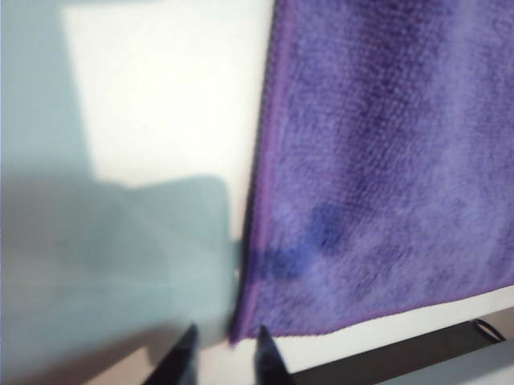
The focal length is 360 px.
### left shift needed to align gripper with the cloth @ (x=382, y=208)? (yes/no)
No.

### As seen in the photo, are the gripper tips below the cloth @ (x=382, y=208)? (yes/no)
Yes.

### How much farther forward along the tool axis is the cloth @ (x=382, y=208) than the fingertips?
39 mm.

